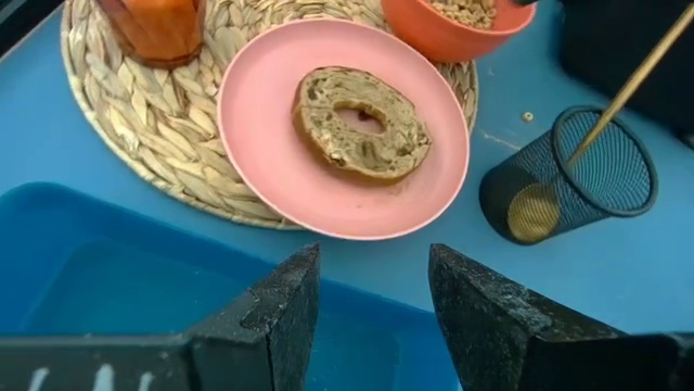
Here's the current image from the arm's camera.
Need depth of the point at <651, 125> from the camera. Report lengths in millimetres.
440 mm

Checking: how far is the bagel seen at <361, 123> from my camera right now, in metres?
0.296 m

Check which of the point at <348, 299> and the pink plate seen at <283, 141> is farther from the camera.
the pink plate seen at <283, 141>

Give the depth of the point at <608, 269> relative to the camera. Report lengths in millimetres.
337 mm

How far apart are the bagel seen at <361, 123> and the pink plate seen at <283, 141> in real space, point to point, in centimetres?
6.9 cm

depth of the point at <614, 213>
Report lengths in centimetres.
23.2 cm

